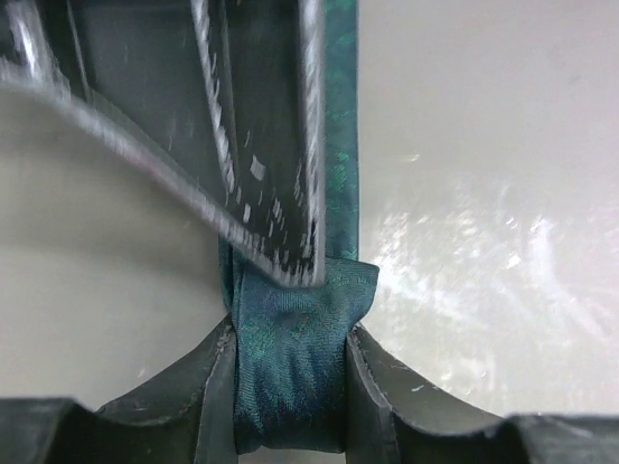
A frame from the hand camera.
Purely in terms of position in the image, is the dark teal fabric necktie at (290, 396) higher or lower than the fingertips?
lower

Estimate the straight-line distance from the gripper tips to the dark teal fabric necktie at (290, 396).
1.4 in

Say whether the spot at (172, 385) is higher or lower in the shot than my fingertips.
lower

